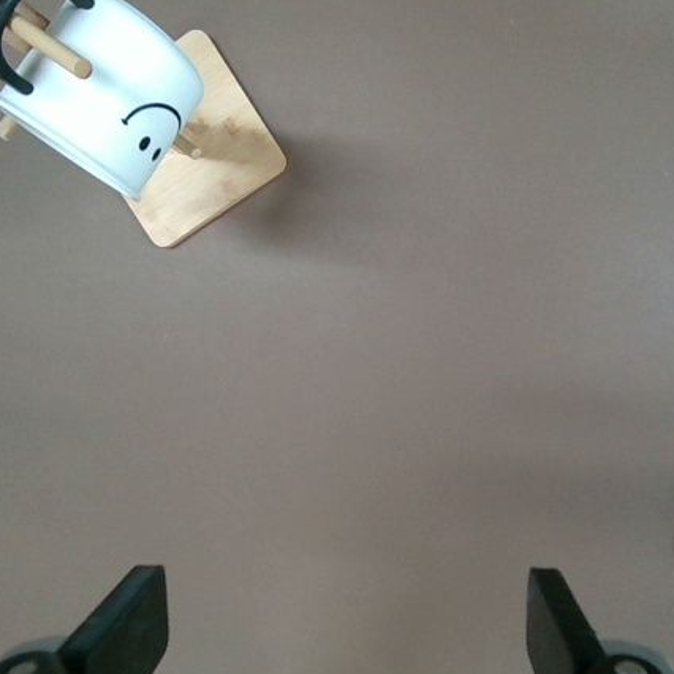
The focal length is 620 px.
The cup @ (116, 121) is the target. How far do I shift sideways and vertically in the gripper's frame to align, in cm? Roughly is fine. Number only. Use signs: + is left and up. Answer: 14, 19
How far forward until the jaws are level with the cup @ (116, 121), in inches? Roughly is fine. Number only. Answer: 8
